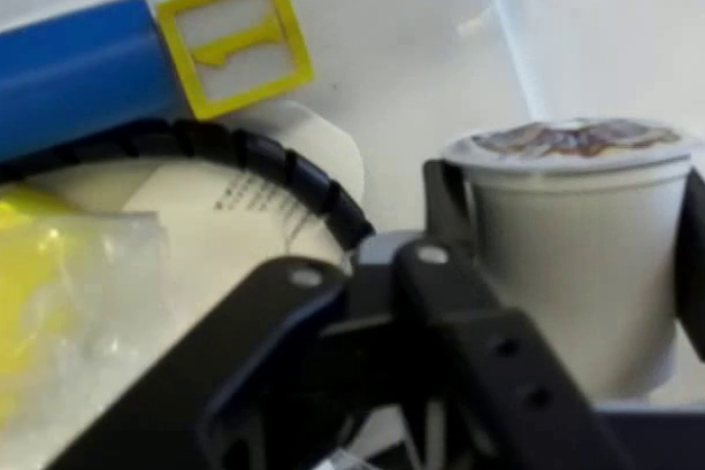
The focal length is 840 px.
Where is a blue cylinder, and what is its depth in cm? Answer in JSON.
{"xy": [46, 83], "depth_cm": 19.8}
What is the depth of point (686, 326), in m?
0.148
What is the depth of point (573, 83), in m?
0.262
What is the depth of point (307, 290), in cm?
11.5
